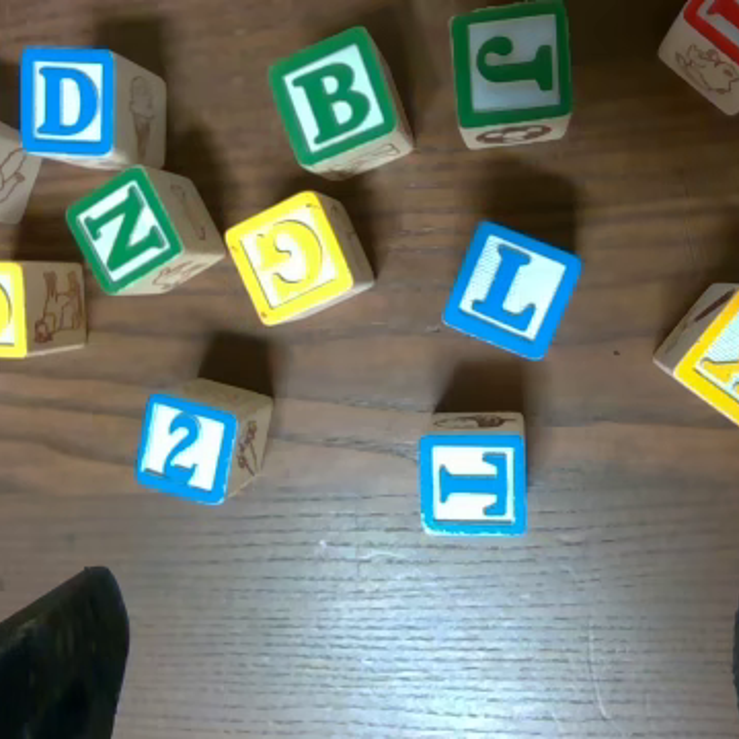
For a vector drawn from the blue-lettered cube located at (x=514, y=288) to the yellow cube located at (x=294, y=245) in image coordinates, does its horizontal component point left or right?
left
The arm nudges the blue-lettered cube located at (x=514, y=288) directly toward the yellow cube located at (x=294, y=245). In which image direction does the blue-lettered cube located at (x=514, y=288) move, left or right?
left
